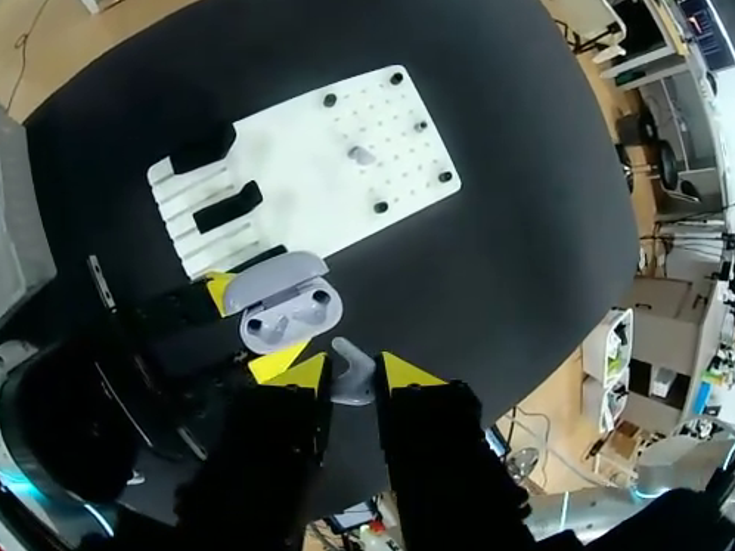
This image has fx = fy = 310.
- Who's farther from the camera here, the spot at pixel x=576, y=361 or the spot at pixel x=304, y=102? Answer in a sentence.
- The spot at pixel x=576, y=361 is farther.
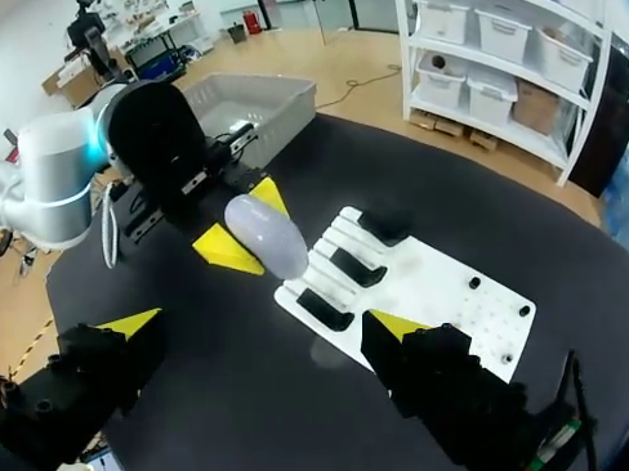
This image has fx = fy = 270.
- Who's farther from the camera here, the spot at pixel x=146, y=306 or the spot at pixel x=72, y=62? Answer in a sentence.
- The spot at pixel x=72, y=62 is farther.
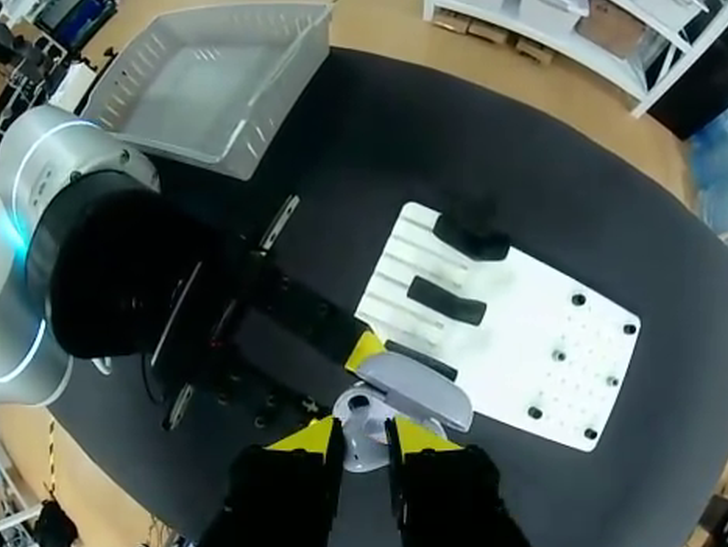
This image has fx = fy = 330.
- Who's farther from the camera here, the spot at pixel x=582, y=329 or the spot at pixel x=485, y=56? Answer in a sentence.
- The spot at pixel x=485, y=56 is farther.
